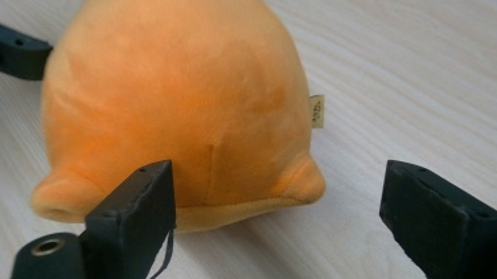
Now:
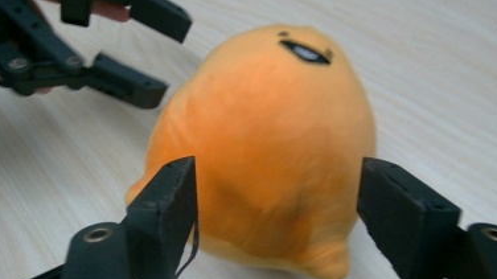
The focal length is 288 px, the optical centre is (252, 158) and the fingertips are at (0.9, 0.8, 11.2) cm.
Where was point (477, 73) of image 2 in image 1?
[464, 38]
